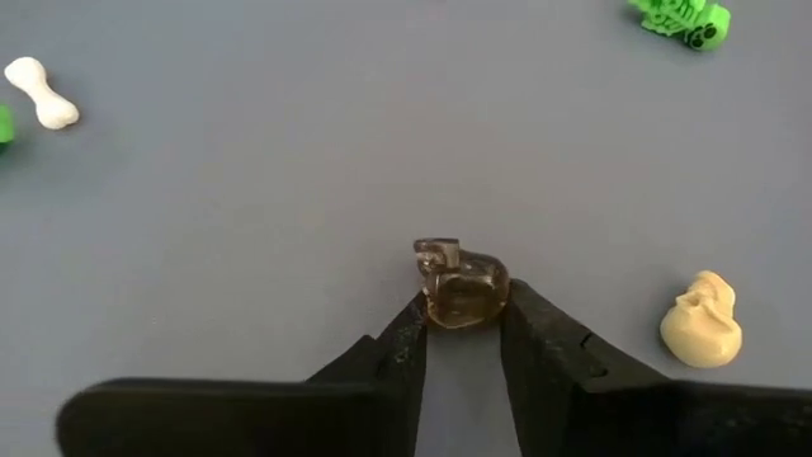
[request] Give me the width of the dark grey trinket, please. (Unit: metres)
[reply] 0.021
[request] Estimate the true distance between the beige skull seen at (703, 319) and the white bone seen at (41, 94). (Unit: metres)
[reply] 0.189
